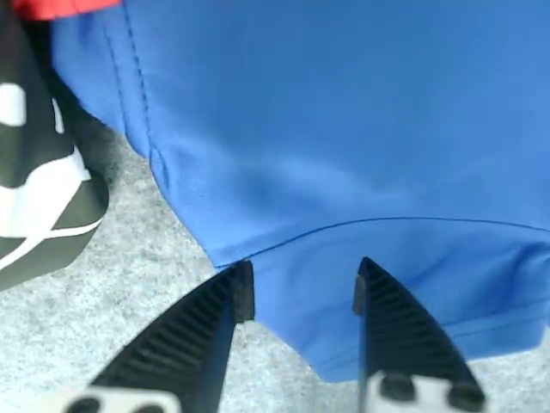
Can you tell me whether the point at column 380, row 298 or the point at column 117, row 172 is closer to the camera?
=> the point at column 380, row 298
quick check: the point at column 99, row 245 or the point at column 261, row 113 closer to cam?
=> the point at column 261, row 113
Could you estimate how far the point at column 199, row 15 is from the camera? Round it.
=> 0.12 meters
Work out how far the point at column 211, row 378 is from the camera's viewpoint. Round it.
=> 0.09 meters
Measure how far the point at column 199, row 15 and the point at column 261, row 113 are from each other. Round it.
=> 0.04 meters
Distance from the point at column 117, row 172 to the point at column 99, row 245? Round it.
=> 0.04 meters
